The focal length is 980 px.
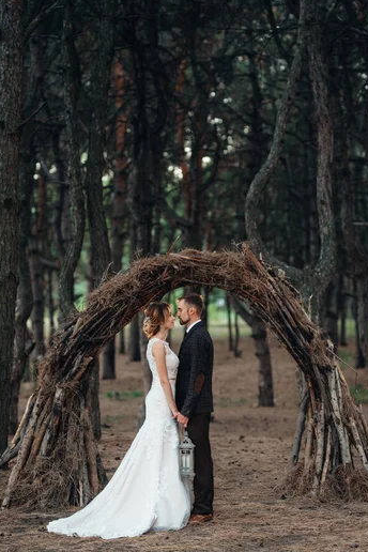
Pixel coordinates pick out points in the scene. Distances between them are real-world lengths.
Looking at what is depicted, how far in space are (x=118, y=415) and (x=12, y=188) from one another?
8804 mm

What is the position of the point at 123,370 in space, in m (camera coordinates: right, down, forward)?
(-1.62, 2.53, 26.21)

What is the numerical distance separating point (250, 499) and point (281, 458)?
2790 millimetres

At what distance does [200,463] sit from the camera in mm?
8273

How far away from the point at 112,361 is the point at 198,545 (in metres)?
17.1

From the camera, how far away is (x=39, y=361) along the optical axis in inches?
377

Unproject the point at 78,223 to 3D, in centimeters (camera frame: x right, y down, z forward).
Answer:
(-139, -70, 1294)

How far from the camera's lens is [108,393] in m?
22.2

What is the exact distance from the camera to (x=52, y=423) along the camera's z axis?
9257 mm

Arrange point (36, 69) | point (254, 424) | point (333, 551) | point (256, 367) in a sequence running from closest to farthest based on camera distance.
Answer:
1. point (333, 551)
2. point (36, 69)
3. point (254, 424)
4. point (256, 367)

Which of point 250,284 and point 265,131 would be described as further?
point 265,131

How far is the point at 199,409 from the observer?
328 inches

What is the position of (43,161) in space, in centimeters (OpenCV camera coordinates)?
(-282, -231, 1973)

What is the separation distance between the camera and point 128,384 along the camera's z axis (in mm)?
23585

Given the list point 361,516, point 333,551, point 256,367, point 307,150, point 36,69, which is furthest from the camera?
point 256,367

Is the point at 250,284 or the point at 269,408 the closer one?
the point at 250,284

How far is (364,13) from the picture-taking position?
54.4ft

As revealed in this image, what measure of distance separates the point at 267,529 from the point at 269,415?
11.0 meters

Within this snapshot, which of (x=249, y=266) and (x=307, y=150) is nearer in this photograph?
(x=249, y=266)

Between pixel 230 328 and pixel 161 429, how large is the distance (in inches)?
841

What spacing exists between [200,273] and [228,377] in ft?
55.3

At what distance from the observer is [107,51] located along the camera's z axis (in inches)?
532

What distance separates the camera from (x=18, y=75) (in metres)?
10.9
